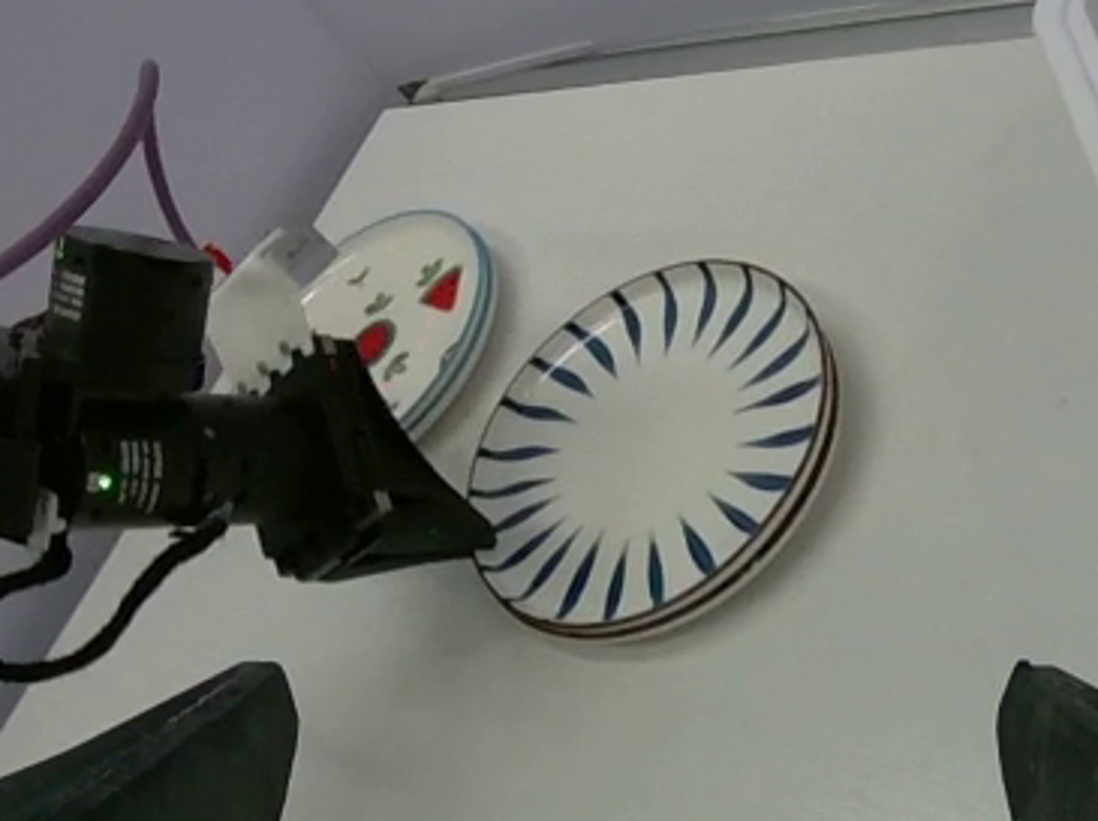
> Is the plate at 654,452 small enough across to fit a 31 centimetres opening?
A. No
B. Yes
B.
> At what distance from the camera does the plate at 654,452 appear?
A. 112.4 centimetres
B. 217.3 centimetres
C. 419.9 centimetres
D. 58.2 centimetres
D.
